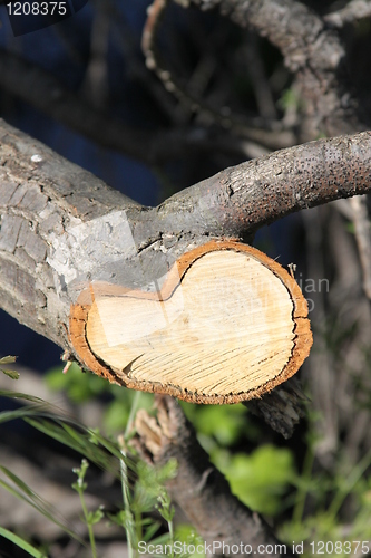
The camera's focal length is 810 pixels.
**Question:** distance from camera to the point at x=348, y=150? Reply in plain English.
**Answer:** Seen from the camera, the point at x=348, y=150 lies at a depth of 40.2 cm.

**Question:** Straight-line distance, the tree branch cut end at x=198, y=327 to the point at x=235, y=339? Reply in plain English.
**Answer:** As the crow flies, the tree branch cut end at x=198, y=327 to the point at x=235, y=339 is 2.0 cm.

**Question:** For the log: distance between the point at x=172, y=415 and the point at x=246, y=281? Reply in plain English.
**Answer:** The point at x=172, y=415 and the point at x=246, y=281 are 14.8 cm apart.

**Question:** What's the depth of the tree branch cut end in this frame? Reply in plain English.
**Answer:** Relative to the camera, the tree branch cut end sits at a depth of 41.2 cm.

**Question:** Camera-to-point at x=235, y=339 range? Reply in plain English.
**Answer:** The camera sees the point at x=235, y=339 at a depth of 41.3 cm.

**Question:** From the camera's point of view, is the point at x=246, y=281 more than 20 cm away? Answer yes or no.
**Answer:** yes

